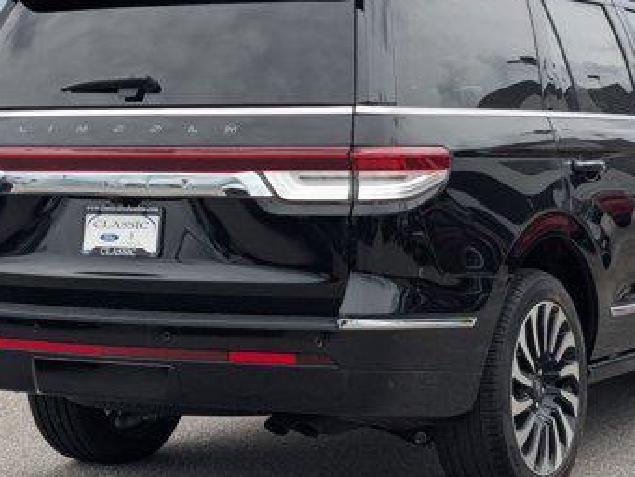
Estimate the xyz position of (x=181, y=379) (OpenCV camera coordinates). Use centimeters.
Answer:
(-43, 45, 527)

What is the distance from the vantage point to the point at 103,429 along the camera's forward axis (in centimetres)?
665

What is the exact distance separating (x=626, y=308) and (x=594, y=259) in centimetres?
43

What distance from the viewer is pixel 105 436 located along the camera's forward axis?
6647 millimetres

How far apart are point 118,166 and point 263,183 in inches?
20.4

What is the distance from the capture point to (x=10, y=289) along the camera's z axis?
559 centimetres

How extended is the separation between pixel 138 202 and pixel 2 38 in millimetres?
1019

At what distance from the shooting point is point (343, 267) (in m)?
5.13

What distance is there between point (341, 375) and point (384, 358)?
145 millimetres

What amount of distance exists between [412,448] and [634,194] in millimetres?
1413

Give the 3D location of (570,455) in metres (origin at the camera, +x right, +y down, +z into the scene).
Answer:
(0.93, 0.79, 6.05)

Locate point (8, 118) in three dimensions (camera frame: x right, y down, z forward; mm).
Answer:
(-1073, -417, 5707)

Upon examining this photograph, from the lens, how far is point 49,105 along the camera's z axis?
5.67 m

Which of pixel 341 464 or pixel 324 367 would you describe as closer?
pixel 324 367

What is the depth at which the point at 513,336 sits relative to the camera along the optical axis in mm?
5624

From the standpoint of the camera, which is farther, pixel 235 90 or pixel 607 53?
pixel 607 53

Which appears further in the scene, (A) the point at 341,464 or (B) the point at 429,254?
(A) the point at 341,464

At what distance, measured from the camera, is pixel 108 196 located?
540 centimetres

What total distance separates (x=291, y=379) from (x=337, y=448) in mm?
1897

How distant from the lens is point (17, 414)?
7810 millimetres

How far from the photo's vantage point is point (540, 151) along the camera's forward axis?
19.3 ft
